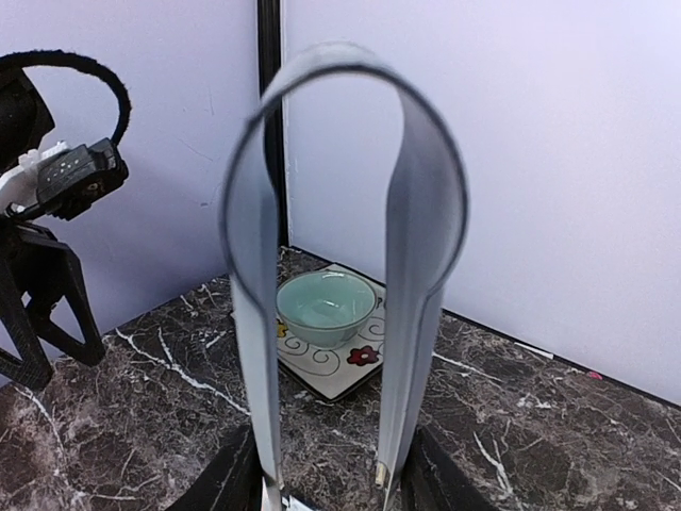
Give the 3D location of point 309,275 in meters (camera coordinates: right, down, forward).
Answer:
(-0.028, 0.024, 0.468)

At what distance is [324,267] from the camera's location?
2.051 ft

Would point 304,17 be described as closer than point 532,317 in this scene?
No

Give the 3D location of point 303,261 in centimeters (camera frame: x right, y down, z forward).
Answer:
(-4.8, 0.9, 64.7)

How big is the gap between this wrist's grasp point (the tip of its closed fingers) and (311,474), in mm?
248

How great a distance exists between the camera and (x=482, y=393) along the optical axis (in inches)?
14.64

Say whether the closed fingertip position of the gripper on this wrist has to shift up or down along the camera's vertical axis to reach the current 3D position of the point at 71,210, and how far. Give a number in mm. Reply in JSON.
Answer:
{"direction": "up", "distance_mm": 80}

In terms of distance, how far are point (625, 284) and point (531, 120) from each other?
0.23m

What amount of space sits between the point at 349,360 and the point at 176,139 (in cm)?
41.4

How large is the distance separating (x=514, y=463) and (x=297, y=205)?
55.5 centimetres

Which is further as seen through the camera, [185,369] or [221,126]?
[221,126]

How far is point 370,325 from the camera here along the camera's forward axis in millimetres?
473

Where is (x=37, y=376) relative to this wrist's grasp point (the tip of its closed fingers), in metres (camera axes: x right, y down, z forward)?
(-0.144, 0.007, 0.039)

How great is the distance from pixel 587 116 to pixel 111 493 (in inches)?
24.61

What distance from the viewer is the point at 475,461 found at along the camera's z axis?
0.967 feet

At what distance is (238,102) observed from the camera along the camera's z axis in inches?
22.84

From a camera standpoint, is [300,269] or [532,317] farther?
[300,269]

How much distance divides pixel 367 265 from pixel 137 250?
14.98 inches

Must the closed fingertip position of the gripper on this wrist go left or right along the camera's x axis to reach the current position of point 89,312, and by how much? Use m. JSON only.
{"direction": "left", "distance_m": 0.160}

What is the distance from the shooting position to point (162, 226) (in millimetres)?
542

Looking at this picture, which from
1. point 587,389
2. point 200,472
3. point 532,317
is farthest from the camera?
point 532,317

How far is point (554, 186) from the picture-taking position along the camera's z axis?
1.224 feet

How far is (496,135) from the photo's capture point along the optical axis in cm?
40.1

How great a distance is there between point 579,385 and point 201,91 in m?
0.69

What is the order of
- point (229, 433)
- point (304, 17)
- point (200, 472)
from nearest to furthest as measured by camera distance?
point (200, 472)
point (229, 433)
point (304, 17)

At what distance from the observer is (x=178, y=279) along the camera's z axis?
593 millimetres

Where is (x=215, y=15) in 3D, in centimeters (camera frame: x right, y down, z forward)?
(-18.7, -39.1, 48.3)
